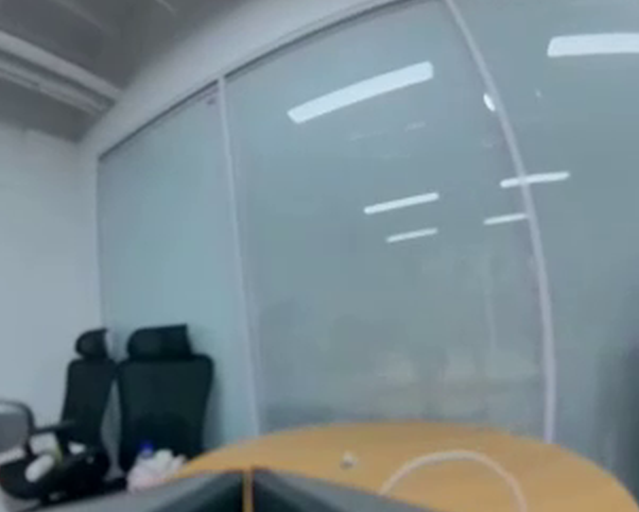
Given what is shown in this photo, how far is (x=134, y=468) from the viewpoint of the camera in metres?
0.96

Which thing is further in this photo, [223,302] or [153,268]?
[153,268]

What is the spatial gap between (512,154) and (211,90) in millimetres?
1392

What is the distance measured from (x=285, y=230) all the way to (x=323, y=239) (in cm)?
16.7

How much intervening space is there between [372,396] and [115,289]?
1550 mm

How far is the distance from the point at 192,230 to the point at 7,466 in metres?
1.56

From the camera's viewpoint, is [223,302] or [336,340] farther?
[223,302]

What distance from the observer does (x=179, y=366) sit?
1261mm

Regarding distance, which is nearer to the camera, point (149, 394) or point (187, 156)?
point (149, 394)

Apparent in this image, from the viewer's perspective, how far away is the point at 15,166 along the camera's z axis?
1473mm

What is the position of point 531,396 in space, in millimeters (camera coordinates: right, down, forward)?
(695, 407, 904)

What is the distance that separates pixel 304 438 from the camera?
88.9cm

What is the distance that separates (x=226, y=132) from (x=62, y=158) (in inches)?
54.36

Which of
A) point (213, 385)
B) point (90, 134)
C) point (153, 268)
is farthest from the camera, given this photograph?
point (90, 134)

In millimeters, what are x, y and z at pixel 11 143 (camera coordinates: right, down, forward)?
(-1911, -849, 1470)

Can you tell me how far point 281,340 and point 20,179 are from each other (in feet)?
6.36

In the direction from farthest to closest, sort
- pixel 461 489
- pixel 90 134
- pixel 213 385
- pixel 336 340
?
pixel 90 134
pixel 213 385
pixel 336 340
pixel 461 489

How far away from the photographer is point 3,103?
1448 mm

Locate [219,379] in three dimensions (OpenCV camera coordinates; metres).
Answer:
(-0.439, 0.553, 1.312)

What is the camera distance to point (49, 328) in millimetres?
1440

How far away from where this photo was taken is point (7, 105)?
58.14 inches

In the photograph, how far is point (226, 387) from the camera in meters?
1.30

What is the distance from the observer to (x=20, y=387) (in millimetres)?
1179
